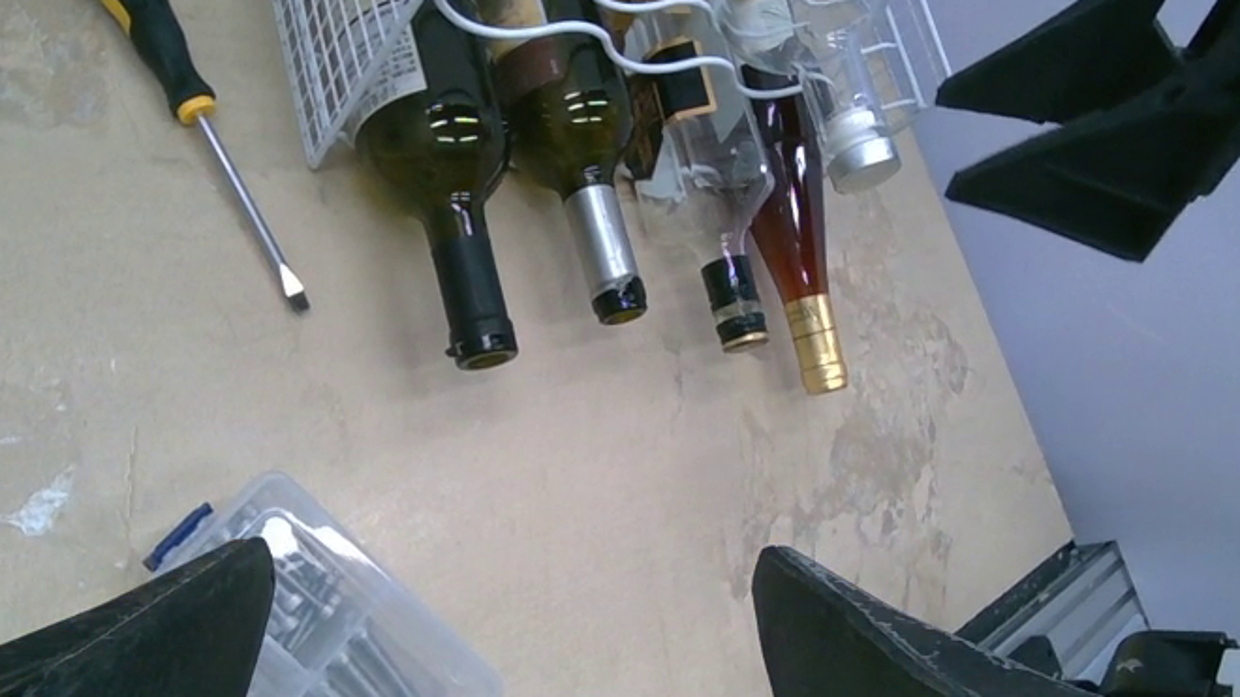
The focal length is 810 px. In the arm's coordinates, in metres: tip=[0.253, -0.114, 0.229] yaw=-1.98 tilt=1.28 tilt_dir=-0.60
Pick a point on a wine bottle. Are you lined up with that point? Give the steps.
Wine bottle: pixel (560, 79)
Going straight down, the gripper lands at: (233, 657)
Error right in the picture ≈ 0.106 m
Error up in the picture ≈ 0.289 m
Picture right, in the arm's axes = (cos(yaw), sin(yaw)) = (cos(-1.98), sin(-1.98)) = (-0.398, -0.917)
Picture up, in the arm's axes = (-sin(yaw), cos(yaw)) = (0.917, -0.398)
Move = error right · picture right + error up · picture up = 0.106 · (-0.398, -0.917) + 0.289 · (0.917, -0.398) = (0.223, -0.212) m
Target = tip + move = (0.253, -0.114) + (0.223, -0.212) = (0.476, -0.326) m
Length of the move = √(0.223² + (-0.212)²) = 0.308 m
Lined up (within 0.02 m)? 0.308 ≥ 0.02, so no
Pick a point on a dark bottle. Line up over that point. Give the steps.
Dark bottle: pixel (788, 226)
Going straight down, the gripper lands at: (233, 657)
Error right in the picture ≈ 0.301 m
Error up in the picture ≈ 0.287 m
Picture right, in the arm's axes = (cos(yaw), sin(yaw)) = (cos(-1.98), sin(-1.98)) = (-0.398, -0.917)
Picture up, in the arm's axes = (-sin(yaw), cos(yaw)) = (0.917, -0.398)
Move = error right · picture right + error up · picture up = 0.301 · (-0.398, -0.917) + 0.287 · (0.917, -0.398) = (0.143, -0.390) m
Target = tip + move = (0.253, -0.114) + (0.143, -0.390) = (0.396, -0.504) m
Length of the move = √(0.143² + (-0.390)²) = 0.415 m
Lined up to begin with (within 0.02 m)? 0.415 ≥ 0.02, so no
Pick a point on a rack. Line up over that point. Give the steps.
Rack: pixel (344, 6)
Going straight down, the gripper lands at: (233, 657)
Error right in the picture ≈ -0.009 m, ignoring height (the point only appears right of the landing spot because of the viewpoint)
Error up in the picture ≈ 0.270 m
Picture right, in the arm's axes = (cos(yaw), sin(yaw)) = (cos(-1.98), sin(-1.98)) = (-0.398, -0.917)
Picture up, in the arm's axes = (-sin(yaw), cos(yaw)) = (0.917, -0.398)
Move = error right · picture right + error up · picture up = -0.009 · (-0.398, -0.917) + 0.270 · (0.917, -0.398) = (0.251, -0.099) m
Target = tip + move = (0.253, -0.114) + (0.251, -0.099) = (0.504, -0.213) m
Length of the move = √(0.251² + (-0.099)²) = 0.270 m
Lined up to begin with (within 0.02 m)? 0.270 ≥ 0.02, so no
